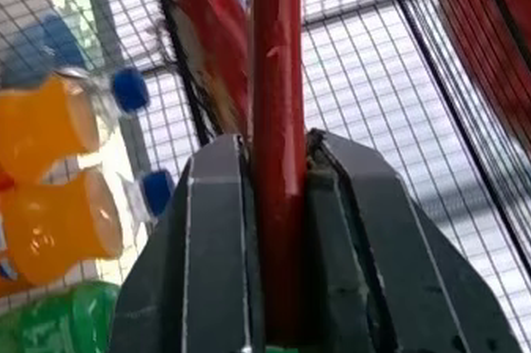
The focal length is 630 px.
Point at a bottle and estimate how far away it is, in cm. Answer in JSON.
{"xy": [14, 238], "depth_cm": 34.6}
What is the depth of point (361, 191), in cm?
7.5
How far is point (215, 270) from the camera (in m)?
0.065
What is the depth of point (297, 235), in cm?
7.6
